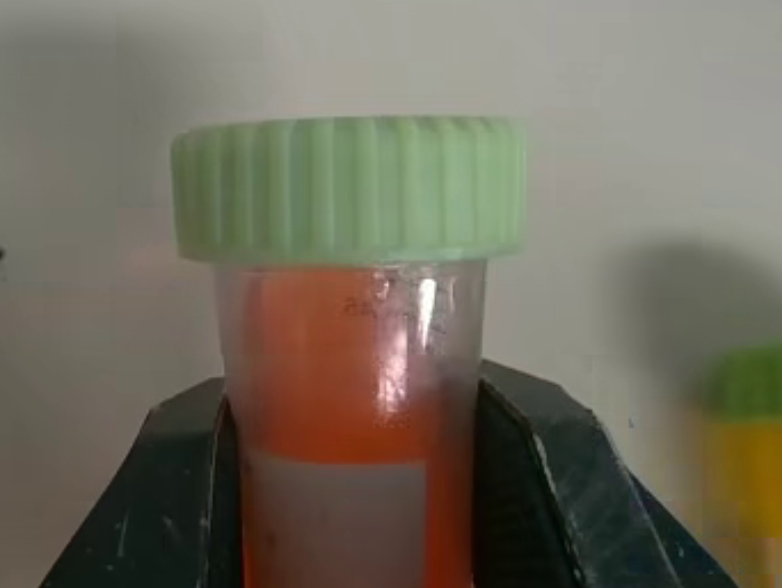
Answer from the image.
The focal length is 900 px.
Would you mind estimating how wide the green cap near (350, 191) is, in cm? 1.2 cm wide.
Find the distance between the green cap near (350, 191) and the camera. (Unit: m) Close to 0.075 m.
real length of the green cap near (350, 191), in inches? around 1.3 in
